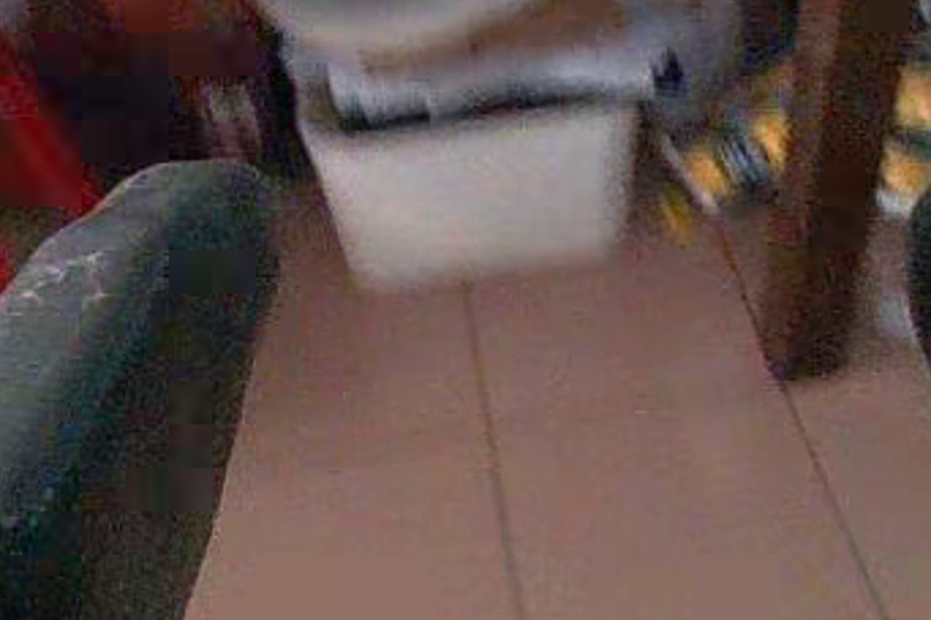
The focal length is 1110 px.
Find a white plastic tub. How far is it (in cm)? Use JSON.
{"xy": [526, 188], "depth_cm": 104.0}
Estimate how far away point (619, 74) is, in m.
0.978
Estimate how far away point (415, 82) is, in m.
0.954
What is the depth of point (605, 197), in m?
1.070
